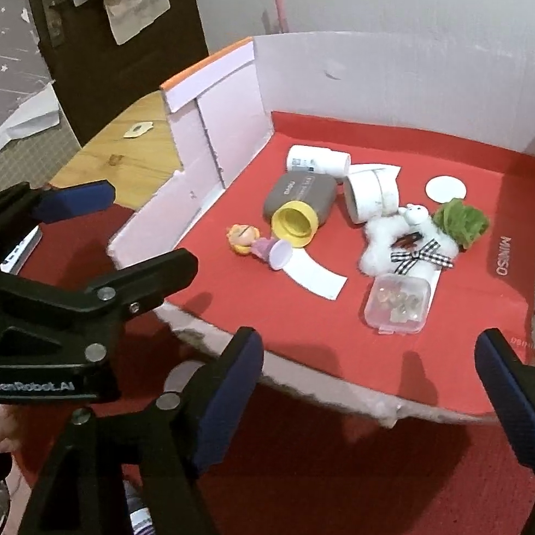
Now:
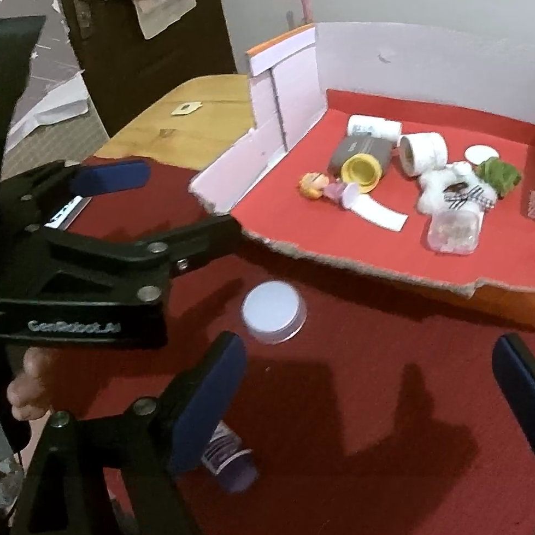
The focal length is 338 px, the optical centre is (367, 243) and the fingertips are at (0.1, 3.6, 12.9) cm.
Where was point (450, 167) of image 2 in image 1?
[403, 212]
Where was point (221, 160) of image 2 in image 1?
[143, 211]
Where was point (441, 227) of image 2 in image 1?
[385, 294]
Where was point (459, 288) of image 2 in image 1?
[379, 416]
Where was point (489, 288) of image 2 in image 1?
[414, 419]
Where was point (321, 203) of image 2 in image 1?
[250, 260]
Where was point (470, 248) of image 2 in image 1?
[417, 324]
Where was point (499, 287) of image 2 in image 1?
[428, 417]
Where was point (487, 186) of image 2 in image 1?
[446, 237]
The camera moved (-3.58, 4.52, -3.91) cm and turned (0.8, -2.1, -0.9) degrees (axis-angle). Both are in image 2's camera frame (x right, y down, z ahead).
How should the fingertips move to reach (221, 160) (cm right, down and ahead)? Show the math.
Match in image 1: (143, 211)
Lens distortion: too large to triangulate
Estimated depth ≈ 24.3 cm
Right of the camera ≈ -11.5 cm
Down from the camera ≈ -6.6 cm
From the fingertips = (right, down, depth) - fingertips = (-11.5, -6.6, 24.3) - (0.1, 3.6, 12.9) = (-11.6, -10.2, 11.4) cm
Between the fingers? no
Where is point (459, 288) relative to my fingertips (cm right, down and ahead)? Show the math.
Match in image 1: (379, 416)
Lens distortion: too large to triangulate
Estimated depth ≈ 15.0 cm
Right of the camera = (x - centre x) × depth / focal length = (459 - 367) × 15.0 / 338 = 4.1 cm
Down from the camera = (y - centre y) × depth / focal length = (288 - 243) × 15.0 / 338 = 2.0 cm
From the fingertips = (right, down, depth) - fingertips = (4.1, 2.0, 15.0) - (0.1, 3.6, 12.9) = (4.0, -1.6, 2.1) cm
Between the fingers? no
